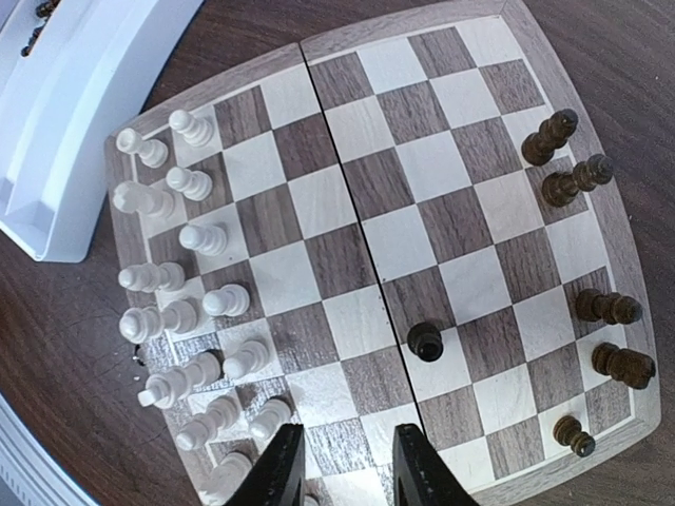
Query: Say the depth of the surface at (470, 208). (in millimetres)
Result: about 164 millimetres
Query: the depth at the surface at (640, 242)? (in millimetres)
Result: about 172 millimetres
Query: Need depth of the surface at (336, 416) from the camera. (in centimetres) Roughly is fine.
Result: about 17 centimetres
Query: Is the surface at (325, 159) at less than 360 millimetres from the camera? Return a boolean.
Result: true
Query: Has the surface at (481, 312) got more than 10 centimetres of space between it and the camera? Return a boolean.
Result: true
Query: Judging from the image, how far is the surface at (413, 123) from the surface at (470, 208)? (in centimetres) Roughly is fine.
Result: about 5 centimetres
